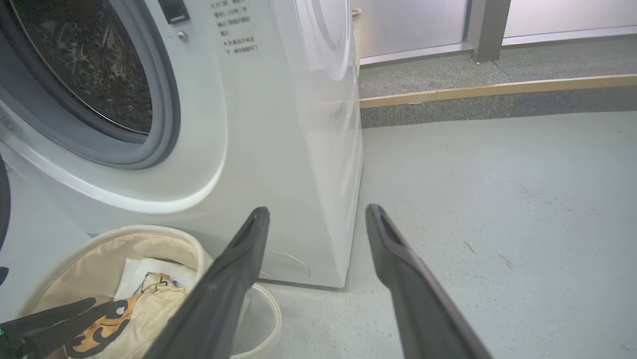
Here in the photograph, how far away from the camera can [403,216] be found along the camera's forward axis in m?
0.58

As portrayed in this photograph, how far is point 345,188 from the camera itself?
439mm

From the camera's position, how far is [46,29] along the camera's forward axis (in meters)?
0.36

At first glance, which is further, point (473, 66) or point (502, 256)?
point (473, 66)

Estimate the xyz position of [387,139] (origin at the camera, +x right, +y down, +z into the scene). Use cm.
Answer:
(24.8, -13.1, 85.0)

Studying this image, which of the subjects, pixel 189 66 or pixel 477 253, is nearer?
pixel 189 66

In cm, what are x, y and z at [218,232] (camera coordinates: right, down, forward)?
(-15.8, 8.8, 39.8)

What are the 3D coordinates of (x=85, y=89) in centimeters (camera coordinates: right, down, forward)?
(-39.2, -15.1, 40.4)

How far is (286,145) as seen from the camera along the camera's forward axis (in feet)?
0.83

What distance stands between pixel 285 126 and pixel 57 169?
1.486 feet

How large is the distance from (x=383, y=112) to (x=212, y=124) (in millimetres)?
722

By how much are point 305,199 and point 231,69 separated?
16.2cm

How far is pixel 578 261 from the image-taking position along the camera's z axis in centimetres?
41.9

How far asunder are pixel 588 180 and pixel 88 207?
1074mm

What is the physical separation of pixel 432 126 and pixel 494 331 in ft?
2.14

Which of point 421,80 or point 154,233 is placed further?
point 421,80

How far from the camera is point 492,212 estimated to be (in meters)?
0.54

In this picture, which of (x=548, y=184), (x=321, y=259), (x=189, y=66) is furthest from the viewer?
(x=548, y=184)

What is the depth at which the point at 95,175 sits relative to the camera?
40.6 cm

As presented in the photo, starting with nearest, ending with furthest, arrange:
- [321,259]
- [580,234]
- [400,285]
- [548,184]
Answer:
1. [400,285]
2. [321,259]
3. [580,234]
4. [548,184]

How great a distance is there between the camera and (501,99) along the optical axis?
78.0 centimetres

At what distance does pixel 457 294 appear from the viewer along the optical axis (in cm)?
42.5

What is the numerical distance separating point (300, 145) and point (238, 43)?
0.340 ft
